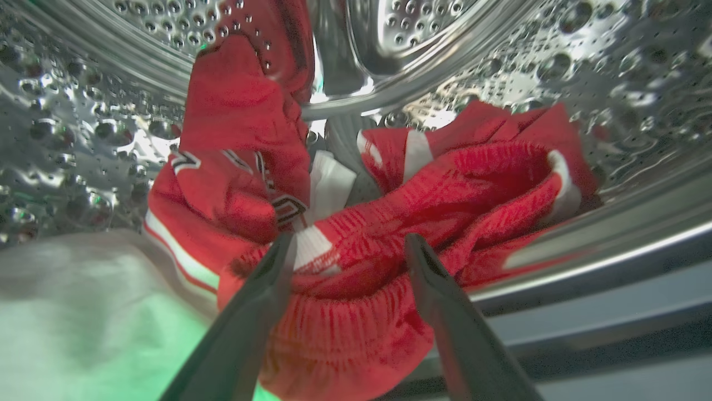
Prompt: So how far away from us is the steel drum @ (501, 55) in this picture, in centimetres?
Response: 23.8

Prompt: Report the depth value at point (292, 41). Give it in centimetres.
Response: 26.8

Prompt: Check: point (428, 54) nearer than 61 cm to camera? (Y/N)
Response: Y.

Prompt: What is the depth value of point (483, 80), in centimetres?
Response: 24.7

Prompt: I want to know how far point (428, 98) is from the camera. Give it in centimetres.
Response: 28.0

